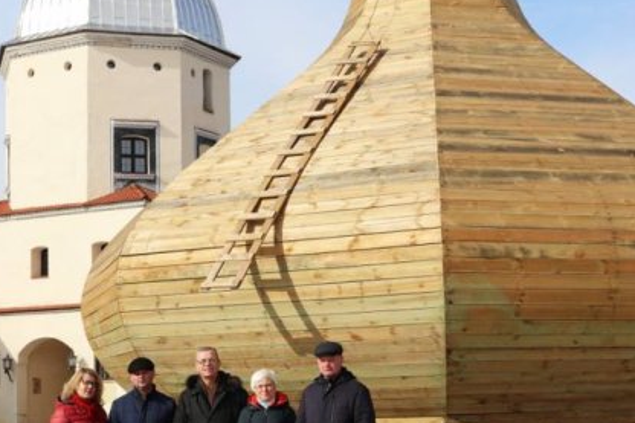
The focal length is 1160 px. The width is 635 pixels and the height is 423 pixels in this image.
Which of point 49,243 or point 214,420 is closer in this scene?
point 214,420

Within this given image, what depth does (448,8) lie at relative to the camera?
536 inches

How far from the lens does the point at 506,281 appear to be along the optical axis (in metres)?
10.2

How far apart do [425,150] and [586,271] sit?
1.92m

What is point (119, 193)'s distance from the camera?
1390 inches

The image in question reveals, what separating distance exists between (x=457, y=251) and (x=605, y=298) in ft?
4.74

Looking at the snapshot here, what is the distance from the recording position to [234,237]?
35.9 feet

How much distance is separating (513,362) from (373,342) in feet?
4.21

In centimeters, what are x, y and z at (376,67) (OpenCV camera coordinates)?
(65, -159, 1291)

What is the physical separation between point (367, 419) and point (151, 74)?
1185 inches

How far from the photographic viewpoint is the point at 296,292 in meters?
10.8

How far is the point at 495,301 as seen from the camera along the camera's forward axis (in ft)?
33.5

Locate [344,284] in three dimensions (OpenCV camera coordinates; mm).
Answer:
(244, 672, 10620)

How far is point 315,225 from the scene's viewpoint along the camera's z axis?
35.8 ft

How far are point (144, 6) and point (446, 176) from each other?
95.3 feet

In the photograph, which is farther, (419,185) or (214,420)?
(419,185)

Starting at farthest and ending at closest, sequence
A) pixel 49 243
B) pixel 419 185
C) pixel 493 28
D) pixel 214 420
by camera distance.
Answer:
pixel 49 243, pixel 493 28, pixel 419 185, pixel 214 420

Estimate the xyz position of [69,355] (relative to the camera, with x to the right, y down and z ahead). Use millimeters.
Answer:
(-7995, 4622, 37152)

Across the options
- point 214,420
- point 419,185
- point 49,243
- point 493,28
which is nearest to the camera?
point 214,420

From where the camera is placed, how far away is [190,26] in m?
38.8

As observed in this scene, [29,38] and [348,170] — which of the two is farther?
[29,38]

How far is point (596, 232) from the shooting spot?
10561 mm

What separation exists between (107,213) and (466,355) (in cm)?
2596
